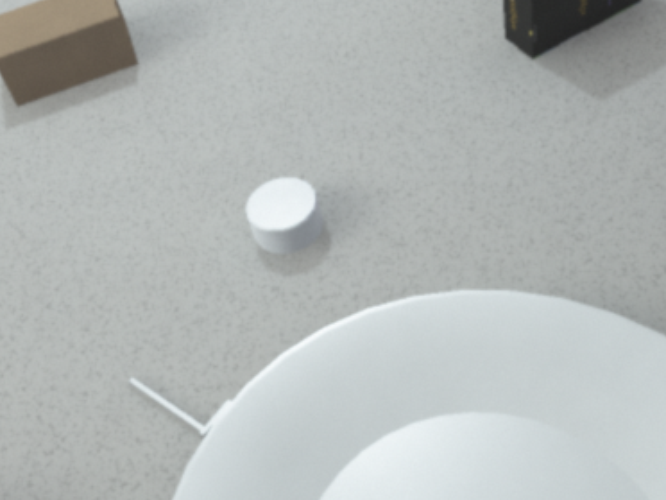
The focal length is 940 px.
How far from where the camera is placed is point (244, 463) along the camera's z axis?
411 millimetres

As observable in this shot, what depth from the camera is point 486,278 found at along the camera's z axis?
0.471 m

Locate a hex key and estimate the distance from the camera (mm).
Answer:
[174, 409], 446 mm

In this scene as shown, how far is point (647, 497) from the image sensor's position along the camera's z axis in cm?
38.6

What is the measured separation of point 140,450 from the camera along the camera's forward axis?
0.440 metres

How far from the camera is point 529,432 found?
0.411m

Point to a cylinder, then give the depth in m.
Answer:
(285, 215), 0.492 m
